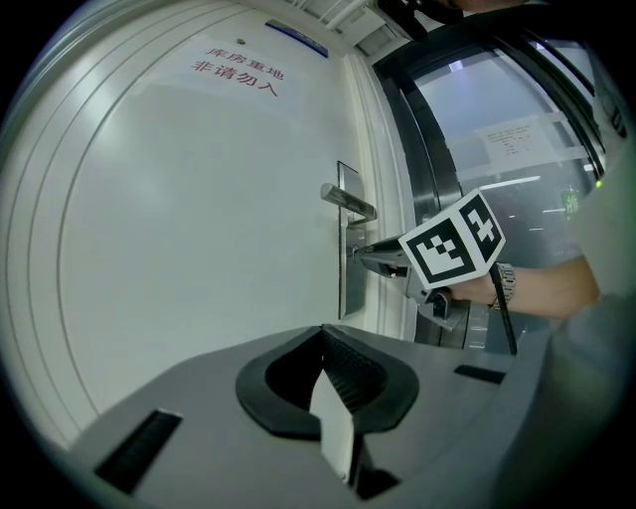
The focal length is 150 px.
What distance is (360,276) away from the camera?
0.995 ft

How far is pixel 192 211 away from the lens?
14.5cm

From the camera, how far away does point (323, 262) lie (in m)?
0.259

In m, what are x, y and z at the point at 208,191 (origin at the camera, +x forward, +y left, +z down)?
(0.156, 0.138, -0.077)

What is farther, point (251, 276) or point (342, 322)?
point (342, 322)

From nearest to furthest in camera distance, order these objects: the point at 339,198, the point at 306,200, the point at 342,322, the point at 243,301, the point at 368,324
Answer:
the point at 243,301, the point at 339,198, the point at 306,200, the point at 342,322, the point at 368,324

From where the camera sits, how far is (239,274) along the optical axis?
0.581 feet

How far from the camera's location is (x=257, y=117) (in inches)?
7.65

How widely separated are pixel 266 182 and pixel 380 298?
1.028ft

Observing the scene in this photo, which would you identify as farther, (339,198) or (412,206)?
(412,206)

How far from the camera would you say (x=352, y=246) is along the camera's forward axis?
29.2 centimetres

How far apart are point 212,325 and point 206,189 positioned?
0.554 feet

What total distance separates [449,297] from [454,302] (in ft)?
0.063

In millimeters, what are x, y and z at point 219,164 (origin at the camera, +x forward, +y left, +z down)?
(163, 134, -118)

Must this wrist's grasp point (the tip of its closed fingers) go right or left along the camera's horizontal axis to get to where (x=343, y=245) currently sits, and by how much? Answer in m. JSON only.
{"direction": "right", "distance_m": 0.039}

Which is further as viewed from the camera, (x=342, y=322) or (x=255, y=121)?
(x=342, y=322)

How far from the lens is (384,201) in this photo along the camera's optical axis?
0.338 m

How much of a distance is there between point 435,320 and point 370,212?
0.195 meters

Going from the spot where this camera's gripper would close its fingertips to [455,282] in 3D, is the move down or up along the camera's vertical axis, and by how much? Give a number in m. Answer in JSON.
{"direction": "up", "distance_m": 0.025}

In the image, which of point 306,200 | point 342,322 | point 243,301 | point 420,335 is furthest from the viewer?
point 420,335

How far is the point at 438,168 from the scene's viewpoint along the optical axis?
20.06 inches

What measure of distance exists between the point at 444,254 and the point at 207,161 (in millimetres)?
289

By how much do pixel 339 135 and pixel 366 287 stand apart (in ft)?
1.202

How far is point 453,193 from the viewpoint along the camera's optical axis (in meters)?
0.473

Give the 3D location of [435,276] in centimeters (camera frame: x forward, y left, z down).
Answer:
(12.4, -11.4, 2.4)

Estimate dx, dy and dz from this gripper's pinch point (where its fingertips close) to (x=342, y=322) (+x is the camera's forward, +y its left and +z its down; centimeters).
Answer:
(16.7, -3.8, 8.4)

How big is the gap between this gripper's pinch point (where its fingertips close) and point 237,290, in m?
0.128
